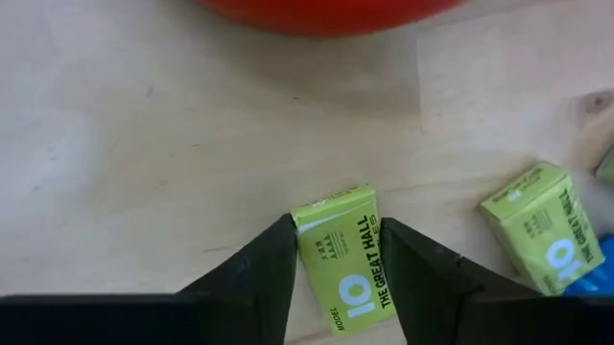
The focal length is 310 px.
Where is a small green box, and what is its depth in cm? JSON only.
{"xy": [535, 216], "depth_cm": 11.9}
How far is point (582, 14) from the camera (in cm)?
11.6
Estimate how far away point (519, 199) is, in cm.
12.1
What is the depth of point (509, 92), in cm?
11.9
